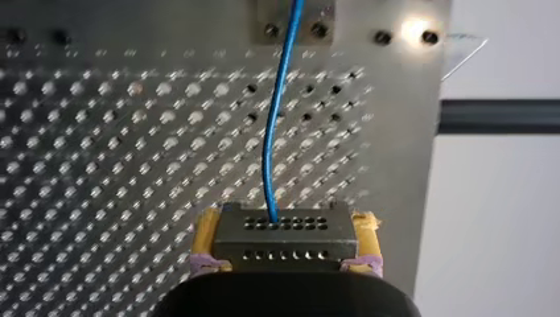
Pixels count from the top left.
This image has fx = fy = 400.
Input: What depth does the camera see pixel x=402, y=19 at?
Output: 25.8 cm
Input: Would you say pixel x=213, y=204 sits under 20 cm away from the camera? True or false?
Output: false
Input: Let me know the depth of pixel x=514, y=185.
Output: 34.2 cm
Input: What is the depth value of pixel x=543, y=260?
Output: 37.3 cm
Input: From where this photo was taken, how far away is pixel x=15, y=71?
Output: 27.3 cm
